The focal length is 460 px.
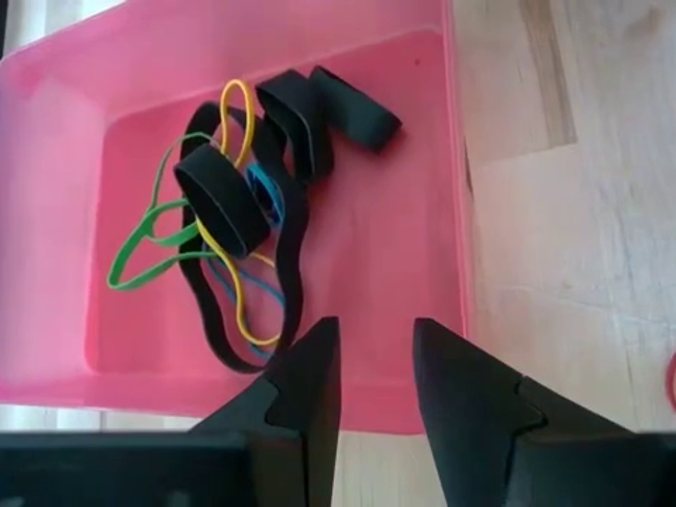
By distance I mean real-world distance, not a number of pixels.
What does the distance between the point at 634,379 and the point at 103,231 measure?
292mm

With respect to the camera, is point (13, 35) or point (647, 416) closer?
point (647, 416)

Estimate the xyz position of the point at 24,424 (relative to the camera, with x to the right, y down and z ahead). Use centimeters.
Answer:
(-20.3, 11.1, 29.1)

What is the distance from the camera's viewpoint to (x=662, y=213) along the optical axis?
16.8cm

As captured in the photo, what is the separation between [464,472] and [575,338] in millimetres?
119

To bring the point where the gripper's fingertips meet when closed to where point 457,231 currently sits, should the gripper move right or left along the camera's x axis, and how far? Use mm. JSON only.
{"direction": "right", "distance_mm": 41}

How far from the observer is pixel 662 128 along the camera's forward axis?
0.566 ft

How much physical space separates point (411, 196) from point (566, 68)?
0.272 ft

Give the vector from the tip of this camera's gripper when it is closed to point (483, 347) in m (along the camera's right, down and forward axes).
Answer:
(0.050, 0.018, 0.076)

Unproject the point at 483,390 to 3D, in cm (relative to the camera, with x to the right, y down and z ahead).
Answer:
(2.2, 2.1, 7.0)

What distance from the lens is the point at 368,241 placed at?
0.701 ft

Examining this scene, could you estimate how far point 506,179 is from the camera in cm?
19.3

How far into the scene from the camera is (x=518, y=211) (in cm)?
18.9

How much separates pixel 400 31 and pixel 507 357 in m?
0.16

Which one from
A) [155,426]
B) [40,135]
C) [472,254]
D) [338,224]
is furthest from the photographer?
[40,135]

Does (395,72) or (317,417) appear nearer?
(317,417)

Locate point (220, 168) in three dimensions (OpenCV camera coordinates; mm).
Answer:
(-54, -39, 208)

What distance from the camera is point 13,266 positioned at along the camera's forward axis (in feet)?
0.82

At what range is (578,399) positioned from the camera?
168 mm

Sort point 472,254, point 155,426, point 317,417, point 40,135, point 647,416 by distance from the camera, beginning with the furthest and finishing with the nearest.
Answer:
point 40,135 > point 155,426 > point 472,254 > point 647,416 > point 317,417

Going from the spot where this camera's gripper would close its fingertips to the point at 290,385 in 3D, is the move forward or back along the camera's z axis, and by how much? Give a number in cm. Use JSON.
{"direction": "back", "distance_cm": 3.8}

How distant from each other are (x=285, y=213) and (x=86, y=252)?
0.537ft

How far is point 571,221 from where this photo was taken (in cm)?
18.0

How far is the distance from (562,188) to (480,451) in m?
0.14

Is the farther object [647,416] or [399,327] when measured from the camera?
[399,327]

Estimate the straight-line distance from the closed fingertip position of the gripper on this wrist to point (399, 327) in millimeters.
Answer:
94

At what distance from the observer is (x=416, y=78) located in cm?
21.8
